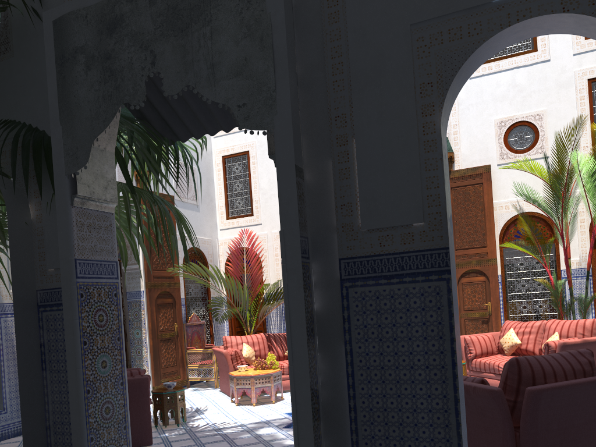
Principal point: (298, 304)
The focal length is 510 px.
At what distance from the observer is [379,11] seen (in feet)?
6.74

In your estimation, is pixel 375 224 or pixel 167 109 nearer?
pixel 375 224

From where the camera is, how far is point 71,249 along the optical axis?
2.40 m

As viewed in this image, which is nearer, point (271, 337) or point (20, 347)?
point (20, 347)

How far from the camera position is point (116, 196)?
263cm

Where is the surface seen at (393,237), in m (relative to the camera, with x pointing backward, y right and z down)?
(-2.07, 0.39, -0.27)

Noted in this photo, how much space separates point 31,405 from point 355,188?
2.13 metres

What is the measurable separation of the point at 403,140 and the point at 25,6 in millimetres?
2227

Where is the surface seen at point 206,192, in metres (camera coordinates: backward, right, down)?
(-7.59, -1.36, -1.66)

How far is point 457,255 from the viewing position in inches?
249

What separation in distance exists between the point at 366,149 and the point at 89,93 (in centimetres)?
129

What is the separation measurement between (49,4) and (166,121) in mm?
830

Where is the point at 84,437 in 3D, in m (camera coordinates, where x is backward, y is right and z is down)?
(-2.40, -1.01, 0.63)

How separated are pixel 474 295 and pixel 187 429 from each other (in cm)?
385

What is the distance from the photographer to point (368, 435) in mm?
2134

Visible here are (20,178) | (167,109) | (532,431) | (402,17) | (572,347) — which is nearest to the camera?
(402,17)

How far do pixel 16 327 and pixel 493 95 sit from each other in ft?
19.1

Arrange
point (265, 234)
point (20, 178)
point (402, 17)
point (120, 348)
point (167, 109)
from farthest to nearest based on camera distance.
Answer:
point (265, 234), point (167, 109), point (20, 178), point (120, 348), point (402, 17)

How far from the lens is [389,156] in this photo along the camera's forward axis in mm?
2056

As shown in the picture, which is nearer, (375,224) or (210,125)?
(375,224)

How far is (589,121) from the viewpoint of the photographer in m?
5.77

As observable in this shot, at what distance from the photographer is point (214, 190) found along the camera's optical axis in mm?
7794

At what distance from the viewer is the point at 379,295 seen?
210cm
